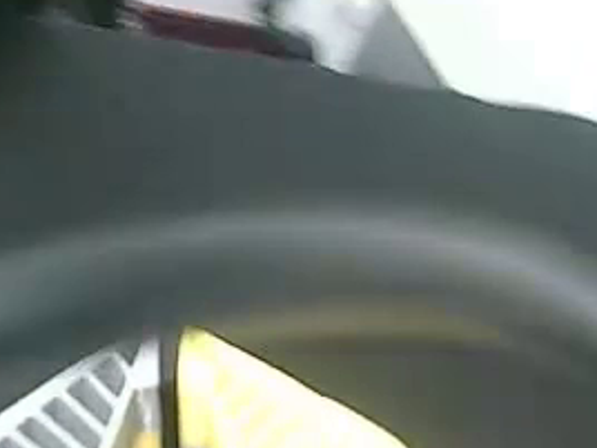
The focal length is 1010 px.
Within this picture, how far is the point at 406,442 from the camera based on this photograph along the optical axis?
35.9cm

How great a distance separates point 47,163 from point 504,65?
80.8cm

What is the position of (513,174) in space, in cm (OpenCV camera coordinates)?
(11.1, -2.6, 53.2)

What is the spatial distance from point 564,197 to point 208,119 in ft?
0.630

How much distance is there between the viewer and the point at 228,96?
489 mm

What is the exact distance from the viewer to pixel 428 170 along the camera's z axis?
503mm

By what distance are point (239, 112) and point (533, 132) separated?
0.609 feet

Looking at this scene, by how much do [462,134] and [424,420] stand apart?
21.4cm

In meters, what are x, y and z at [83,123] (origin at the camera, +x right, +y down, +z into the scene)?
(-0.093, -0.043, 0.431)

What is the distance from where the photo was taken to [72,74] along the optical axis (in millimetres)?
457

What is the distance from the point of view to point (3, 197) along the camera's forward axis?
378 mm

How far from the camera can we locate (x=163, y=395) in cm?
11.7

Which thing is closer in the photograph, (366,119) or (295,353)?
(295,353)

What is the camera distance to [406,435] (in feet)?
1.183

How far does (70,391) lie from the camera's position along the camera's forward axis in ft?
0.357

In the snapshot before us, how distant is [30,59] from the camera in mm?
455

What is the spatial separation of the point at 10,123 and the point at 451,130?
0.241m

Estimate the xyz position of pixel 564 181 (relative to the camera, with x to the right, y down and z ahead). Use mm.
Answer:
(139, -23, 544)

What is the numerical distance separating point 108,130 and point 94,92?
0.028 metres
